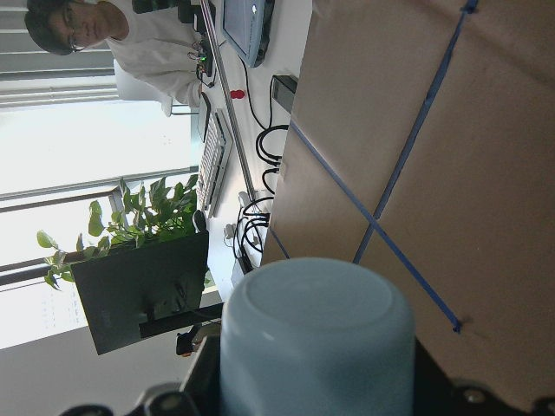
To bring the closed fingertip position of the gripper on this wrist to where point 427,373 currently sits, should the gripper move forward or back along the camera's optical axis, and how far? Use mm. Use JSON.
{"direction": "back", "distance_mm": 38}

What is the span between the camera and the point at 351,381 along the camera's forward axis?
0.341ft

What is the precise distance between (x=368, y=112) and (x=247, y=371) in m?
0.413

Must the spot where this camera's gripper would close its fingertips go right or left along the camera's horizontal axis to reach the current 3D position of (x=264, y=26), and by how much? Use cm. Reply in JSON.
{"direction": "left", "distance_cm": 4.0}

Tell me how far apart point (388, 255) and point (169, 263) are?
661mm

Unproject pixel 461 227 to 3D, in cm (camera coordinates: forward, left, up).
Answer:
(38.5, -17.4, -1.9)

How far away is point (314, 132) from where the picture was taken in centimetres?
59.2

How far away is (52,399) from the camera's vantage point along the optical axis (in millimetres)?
2175

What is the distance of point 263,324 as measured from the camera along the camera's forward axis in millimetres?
113

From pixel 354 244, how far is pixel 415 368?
0.431 m

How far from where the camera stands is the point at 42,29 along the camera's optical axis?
1.281 metres

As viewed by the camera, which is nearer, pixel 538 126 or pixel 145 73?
pixel 538 126

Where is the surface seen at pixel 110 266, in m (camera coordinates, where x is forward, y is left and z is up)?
(0.918, 0.384, -0.133)

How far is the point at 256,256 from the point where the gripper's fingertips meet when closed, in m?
0.942

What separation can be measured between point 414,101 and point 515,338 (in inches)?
9.47

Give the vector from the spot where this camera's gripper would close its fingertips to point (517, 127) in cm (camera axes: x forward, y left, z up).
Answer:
(15.8, -17.7, 12.1)

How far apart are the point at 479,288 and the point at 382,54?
0.856ft

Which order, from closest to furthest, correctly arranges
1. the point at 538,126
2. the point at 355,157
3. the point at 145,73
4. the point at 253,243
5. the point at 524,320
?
1. the point at 538,126
2. the point at 524,320
3. the point at 355,157
4. the point at 253,243
5. the point at 145,73

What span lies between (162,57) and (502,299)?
1455 mm

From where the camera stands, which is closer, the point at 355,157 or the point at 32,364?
the point at 355,157

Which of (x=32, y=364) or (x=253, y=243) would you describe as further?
(x=32, y=364)

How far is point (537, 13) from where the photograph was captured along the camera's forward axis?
289 mm

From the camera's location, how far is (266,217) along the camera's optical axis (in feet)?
2.902

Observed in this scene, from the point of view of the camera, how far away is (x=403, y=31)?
0.405 m

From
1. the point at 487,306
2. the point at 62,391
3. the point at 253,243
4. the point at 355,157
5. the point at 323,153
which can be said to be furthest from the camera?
the point at 62,391

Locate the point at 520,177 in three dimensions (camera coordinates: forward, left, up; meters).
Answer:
(0.324, -0.194, 0.025)

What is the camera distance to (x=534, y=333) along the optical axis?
33.7 cm
